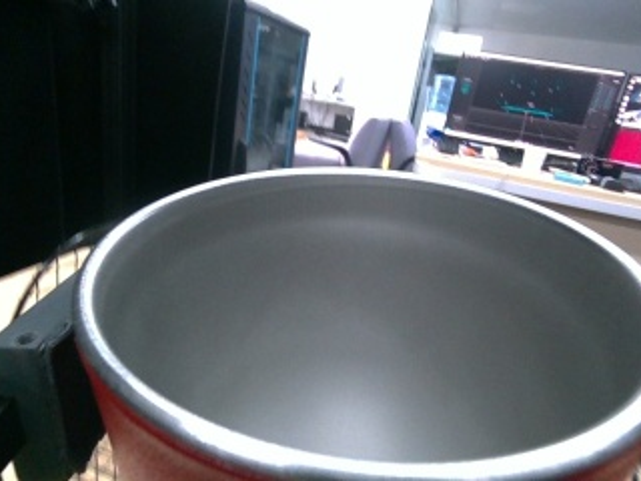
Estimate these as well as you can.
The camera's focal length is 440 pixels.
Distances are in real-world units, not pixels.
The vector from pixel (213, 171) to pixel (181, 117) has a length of 20 cm.
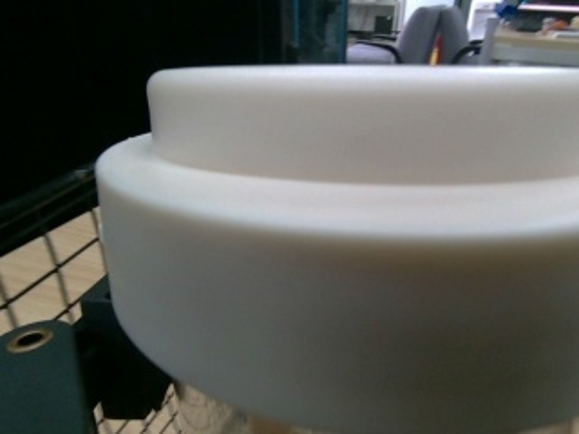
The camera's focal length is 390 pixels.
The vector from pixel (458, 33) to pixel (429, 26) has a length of 27 cm.
